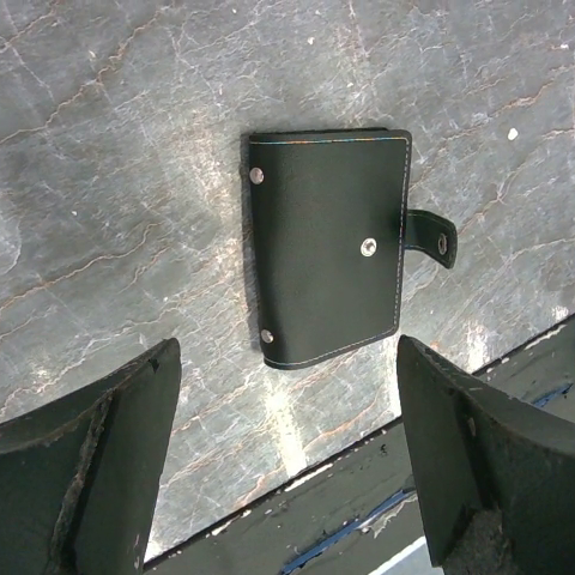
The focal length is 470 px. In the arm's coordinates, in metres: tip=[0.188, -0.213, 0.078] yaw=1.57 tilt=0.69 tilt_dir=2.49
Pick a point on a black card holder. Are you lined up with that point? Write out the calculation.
Black card holder: at (332, 222)
Where the gripper would land if lowered vertically: (216, 286)
Error right in the image ≈ 0.050 m
Error up in the image ≈ 0.027 m
Image right, in the arm's axes = (cos(yaw), sin(yaw)) = (cos(1.57), sin(1.57)) = (0.001, 1.000)
Image up, in the arm's axes = (-sin(yaw), cos(yaw)) = (-1.000, 0.001)
Move = error right × image right + error up × image up = 0.050 × (0.001, 1.000) + 0.027 × (-1.000, 0.001) = (-0.027, 0.050) m
Goal = tip + move = (0.188, -0.213) + (-0.027, 0.050) = (0.161, -0.163) m
Distance to move = √((-0.027)² + 0.050²) = 0.057 m
Lined up (within 0.02 m)? 0.057 ≥ 0.02, so no
